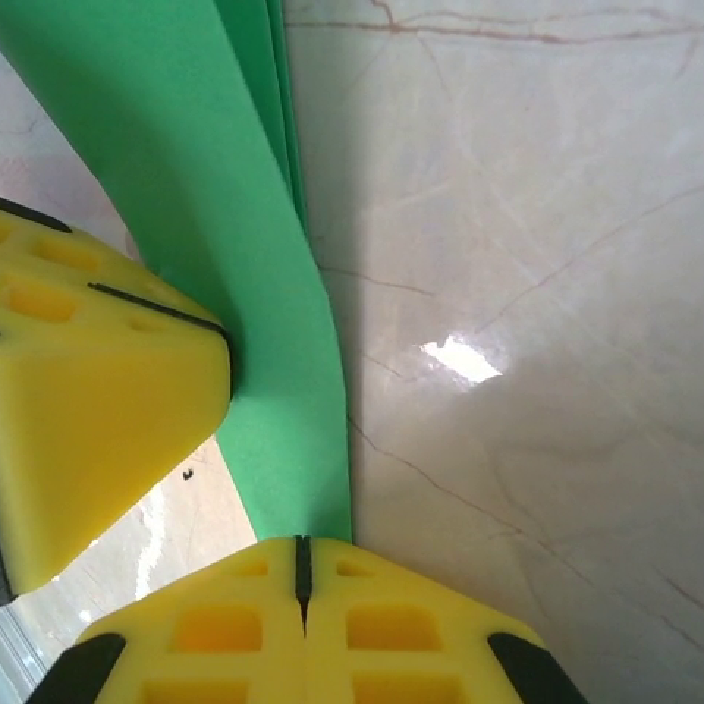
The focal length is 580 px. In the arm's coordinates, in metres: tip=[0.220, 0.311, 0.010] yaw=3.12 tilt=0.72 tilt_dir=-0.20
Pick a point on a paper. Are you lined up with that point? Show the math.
Paper: pixel (184, 135)
Spot straight below the gripper: (317, 561)
Offset right in the picture ≈ -0.015 m
Offset up in the picture ≈ 0.067 m
Picture right, in the arm's axes = (cos(yaw), sin(yaw)) = (cos(3.12), sin(3.12)) = (-1.000, 0.022)
Picture up, in the arm's axes = (-sin(yaw), cos(yaw)) = (-0.022, -1.000)
Move = offset right * picture right + offset up * picture up = -0.015 * (-1.000, 0.022) + 0.067 * (-0.022, -1.000) = (0.014, -0.067) m
Goal = tip + move = (0.220, 0.311) + (0.014, -0.067) = (0.234, 0.244) m
Length of the move = sqrt(0.014^2 + (-0.067)^2) = 0.068 m
Lined up (within 0.02 m)? 0.068 >= 0.02, so no
